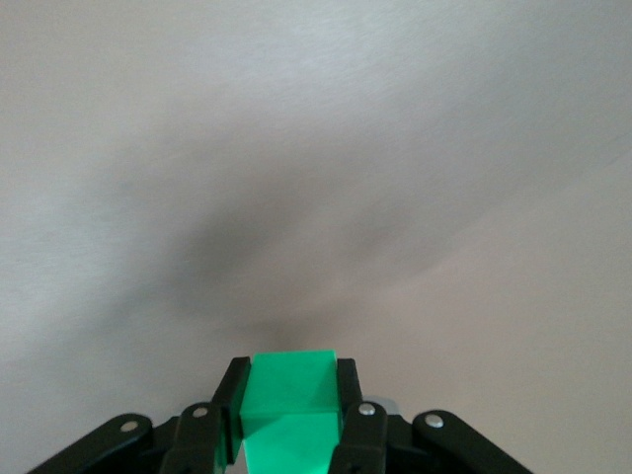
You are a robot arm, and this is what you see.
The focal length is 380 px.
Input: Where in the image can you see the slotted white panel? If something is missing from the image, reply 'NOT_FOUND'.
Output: NOT_FOUND
Input: Which one is closer up, the surface at <181, 424> or the surface at <287, 275>?
Output: The surface at <181, 424>.
Input: Report the depth value at the surface at <116, 204>.
Output: About 0.210 metres.
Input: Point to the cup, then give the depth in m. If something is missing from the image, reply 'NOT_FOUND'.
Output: NOT_FOUND
Input: Where in the image do you see the green cube, and how far from the camera (in m)? If something is missing from the image, reply 'NOT_FOUND'.
Output: <287, 405>, 0.131 metres
